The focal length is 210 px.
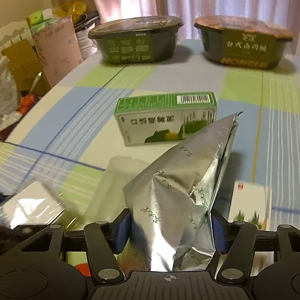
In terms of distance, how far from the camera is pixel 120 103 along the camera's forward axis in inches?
9.62

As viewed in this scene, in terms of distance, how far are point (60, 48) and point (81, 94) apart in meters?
0.88

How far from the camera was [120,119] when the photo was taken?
240mm

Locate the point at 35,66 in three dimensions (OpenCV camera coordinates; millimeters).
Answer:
(-600, -434, 907)

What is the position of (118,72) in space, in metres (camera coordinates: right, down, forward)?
(-0.070, -0.164, 0.425)

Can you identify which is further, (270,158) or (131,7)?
(131,7)

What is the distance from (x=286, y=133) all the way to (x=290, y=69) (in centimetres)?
23.5

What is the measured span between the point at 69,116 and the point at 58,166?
0.356 ft

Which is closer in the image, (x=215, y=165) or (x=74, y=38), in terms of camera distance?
(x=215, y=165)

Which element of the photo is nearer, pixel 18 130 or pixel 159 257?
pixel 159 257

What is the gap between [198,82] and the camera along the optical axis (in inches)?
14.03

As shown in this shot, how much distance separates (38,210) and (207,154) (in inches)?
6.53

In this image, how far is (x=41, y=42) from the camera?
2.840ft

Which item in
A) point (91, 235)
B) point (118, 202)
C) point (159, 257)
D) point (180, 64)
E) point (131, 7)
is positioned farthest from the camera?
point (131, 7)

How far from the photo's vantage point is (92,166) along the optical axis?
260 mm

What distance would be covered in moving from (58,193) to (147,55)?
32.8 centimetres

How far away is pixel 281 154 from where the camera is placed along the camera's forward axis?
226 millimetres

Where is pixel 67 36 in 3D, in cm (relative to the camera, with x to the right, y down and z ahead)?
(-51.0, -68.6, 106.3)

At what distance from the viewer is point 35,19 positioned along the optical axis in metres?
0.99

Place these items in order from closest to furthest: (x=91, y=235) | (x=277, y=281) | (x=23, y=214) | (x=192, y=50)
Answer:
(x=277, y=281) → (x=91, y=235) → (x=23, y=214) → (x=192, y=50)

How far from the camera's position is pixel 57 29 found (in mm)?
956

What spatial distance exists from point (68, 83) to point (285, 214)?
18.43 inches

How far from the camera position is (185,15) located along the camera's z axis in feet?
3.85
